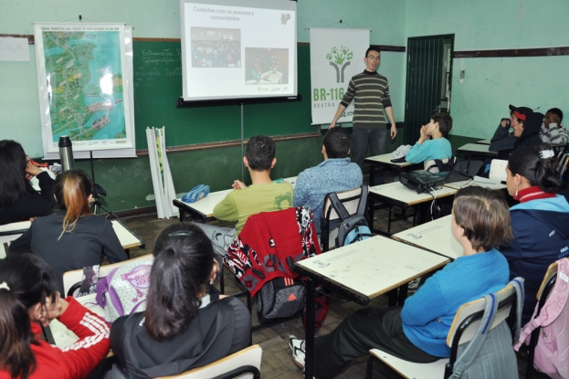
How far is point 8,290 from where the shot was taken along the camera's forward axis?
108 centimetres

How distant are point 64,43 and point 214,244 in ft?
8.37

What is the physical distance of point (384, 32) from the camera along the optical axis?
21.5 feet

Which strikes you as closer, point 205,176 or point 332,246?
point 332,246

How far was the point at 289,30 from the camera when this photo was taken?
5.34 metres

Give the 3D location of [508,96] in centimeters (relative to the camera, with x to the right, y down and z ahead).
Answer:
(272, -113, 564)

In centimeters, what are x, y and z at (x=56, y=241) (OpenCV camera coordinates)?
(-97, 22, 196)

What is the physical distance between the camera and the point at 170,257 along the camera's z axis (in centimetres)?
125

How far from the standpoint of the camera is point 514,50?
216 inches

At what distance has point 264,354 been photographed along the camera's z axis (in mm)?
2521

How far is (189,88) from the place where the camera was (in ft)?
15.7

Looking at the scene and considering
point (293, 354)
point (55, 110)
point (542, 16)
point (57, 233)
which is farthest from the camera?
point (542, 16)

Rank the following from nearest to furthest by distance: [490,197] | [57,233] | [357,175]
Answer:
[490,197] < [57,233] < [357,175]

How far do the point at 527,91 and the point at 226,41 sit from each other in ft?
11.6

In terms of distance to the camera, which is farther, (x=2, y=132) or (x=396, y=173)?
(x=396, y=173)

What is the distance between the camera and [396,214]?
492 centimetres

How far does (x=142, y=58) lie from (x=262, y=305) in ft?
10.6

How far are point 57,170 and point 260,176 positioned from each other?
6.64ft

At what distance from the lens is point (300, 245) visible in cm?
247

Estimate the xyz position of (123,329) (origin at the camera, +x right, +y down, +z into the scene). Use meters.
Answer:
(-0.45, 0.39, 1.29)

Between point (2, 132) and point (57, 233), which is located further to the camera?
point (2, 132)

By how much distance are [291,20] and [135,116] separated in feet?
6.84

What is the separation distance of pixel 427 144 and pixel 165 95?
2.72 meters
